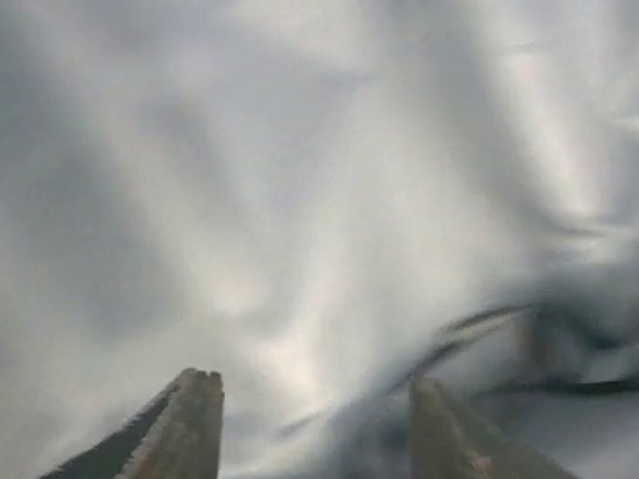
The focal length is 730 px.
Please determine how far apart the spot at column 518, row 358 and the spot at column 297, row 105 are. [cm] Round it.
14
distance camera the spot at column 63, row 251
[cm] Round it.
26
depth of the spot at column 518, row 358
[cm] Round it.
30
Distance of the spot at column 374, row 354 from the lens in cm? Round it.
29
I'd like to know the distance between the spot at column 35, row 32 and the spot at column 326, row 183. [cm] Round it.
11
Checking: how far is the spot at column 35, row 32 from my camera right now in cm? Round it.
24
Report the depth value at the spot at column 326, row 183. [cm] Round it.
28
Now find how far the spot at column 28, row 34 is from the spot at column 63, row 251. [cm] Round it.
7
